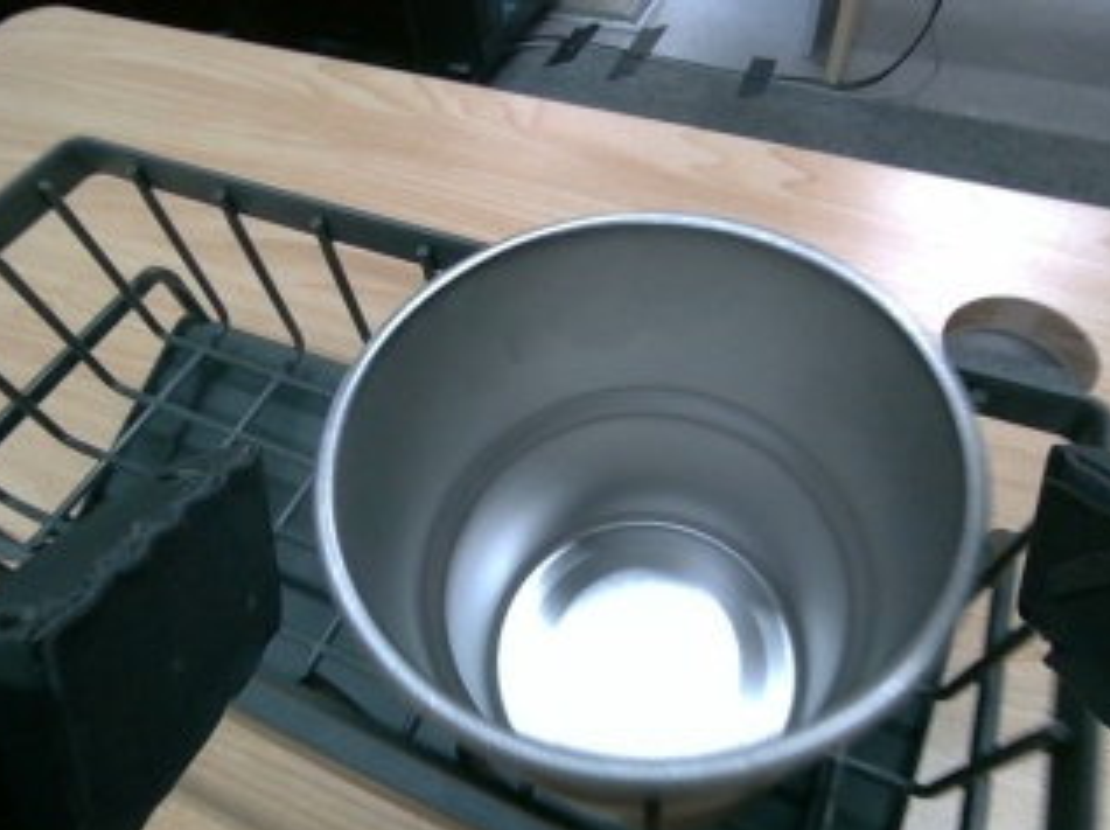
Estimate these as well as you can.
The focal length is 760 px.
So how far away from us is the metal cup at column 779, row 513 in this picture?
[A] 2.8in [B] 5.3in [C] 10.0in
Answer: B
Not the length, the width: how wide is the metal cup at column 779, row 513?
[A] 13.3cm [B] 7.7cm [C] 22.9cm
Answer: B
